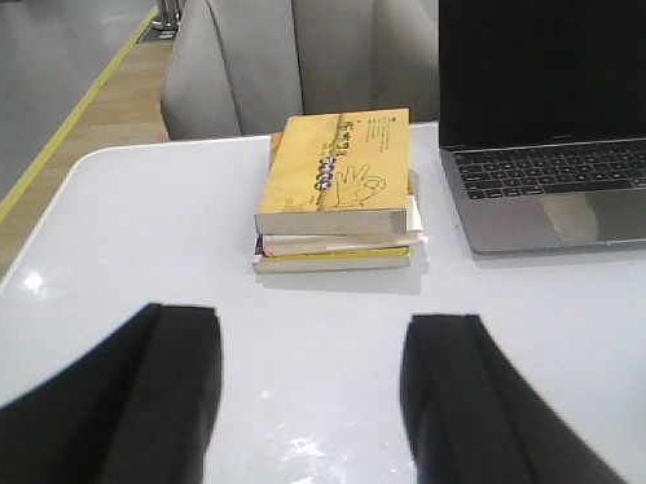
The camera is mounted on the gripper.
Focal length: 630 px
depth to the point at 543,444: 8 cm
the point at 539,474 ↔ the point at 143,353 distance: 6 cm
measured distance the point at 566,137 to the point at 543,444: 76 cm
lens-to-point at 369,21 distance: 106 cm
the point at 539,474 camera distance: 8 cm
